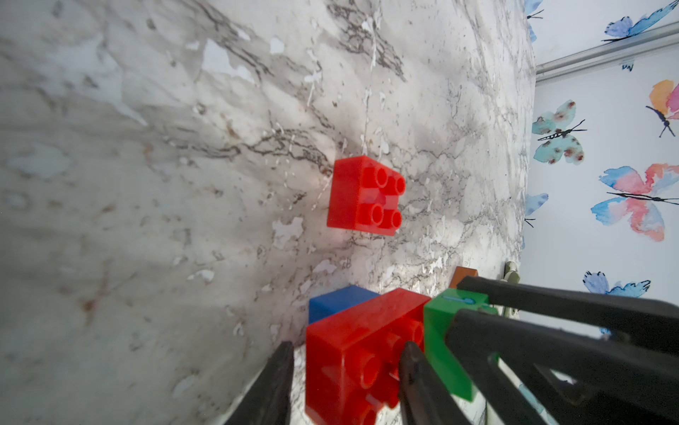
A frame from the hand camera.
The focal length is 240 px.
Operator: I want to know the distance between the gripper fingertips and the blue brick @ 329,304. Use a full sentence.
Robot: The blue brick @ 329,304 is located 1.8 cm from the end effector's fingertips.
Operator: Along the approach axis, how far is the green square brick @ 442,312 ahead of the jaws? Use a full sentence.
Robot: For the fingertips to be even with the green square brick @ 442,312, the arm must advance 0.5 cm.
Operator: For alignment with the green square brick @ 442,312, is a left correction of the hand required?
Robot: No
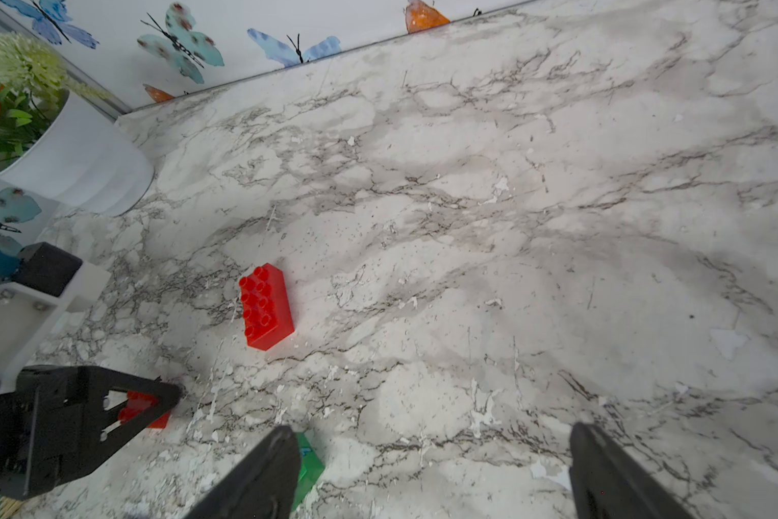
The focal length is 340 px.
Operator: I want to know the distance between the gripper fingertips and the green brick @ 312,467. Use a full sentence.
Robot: The green brick @ 312,467 is located 17.2 cm from the end effector's fingertips.
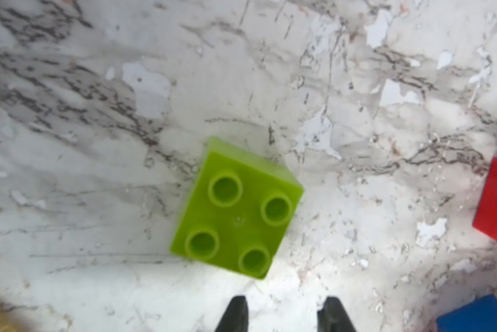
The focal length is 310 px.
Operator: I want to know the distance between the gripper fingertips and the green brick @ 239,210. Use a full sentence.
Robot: The green brick @ 239,210 is located 3.3 cm from the end effector's fingertips.
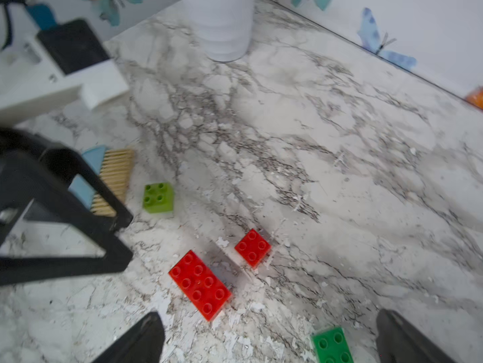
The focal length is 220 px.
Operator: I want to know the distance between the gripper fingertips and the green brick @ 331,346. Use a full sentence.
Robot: The green brick @ 331,346 is located 16.2 cm from the end effector's fingertips.
